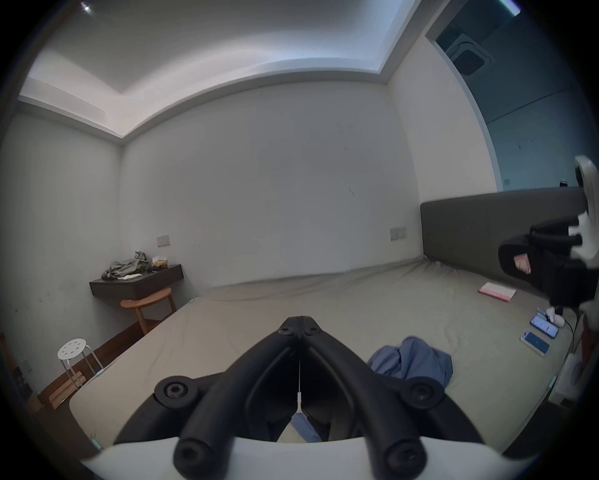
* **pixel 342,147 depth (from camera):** 4.5 ft.
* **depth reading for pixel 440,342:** 1.4 ft.
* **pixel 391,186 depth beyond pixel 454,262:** 1.4 ft.
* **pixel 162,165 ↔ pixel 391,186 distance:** 7.3 ft.
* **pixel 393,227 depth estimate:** 4.6 ft.
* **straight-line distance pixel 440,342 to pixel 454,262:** 2.9 ft.
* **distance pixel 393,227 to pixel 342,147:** 2.7 ft.
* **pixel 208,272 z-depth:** 4.8 ft.
